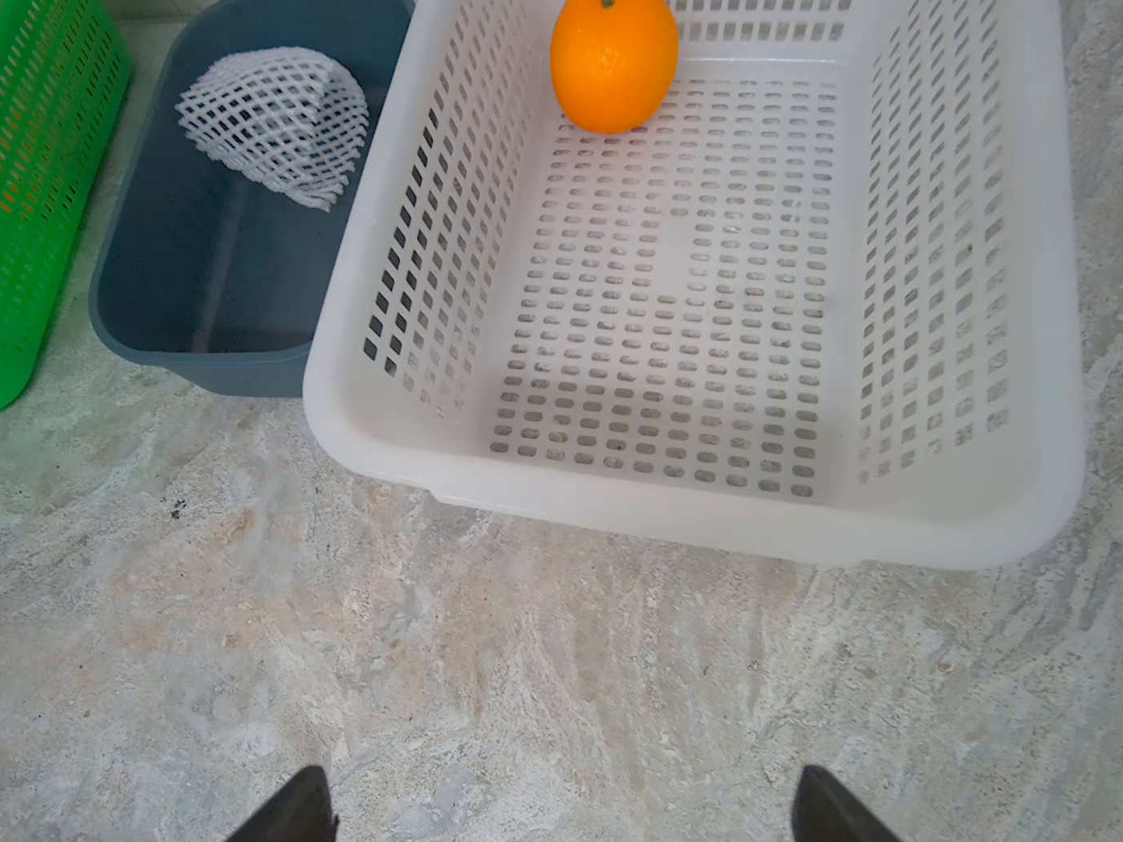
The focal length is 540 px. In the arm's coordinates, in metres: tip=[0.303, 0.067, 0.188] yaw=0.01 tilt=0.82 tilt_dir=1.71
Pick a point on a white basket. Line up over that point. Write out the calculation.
White basket: pixel (726, 511)
Going straight down, the gripper lands at: (605, 728)
Error right in the image ≈ 0.046 m
Error up in the image ≈ 0.068 m
Image right, in the arm's axes = (cos(yaw), sin(yaw)) = (cos(0.01), sin(0.01)) = (1.000, 0.010)
Image up, in the arm's axes = (-sin(yaw), cos(yaw)) = (-0.010, 1.000)
Move = error right × image right + error up × image up = 0.046 × (1.000, 0.010) + 0.068 × (-0.010, 1.000) = (0.045, 0.068) m
New position = tip + move = (0.303, 0.067) + (0.045, 0.068) = (0.348, 0.135) m
Distance to move = √(0.045² + 0.068²) = 0.082 m
Lined up to begin with (within 0.02 m)? 0.082 ≥ 0.02, so no
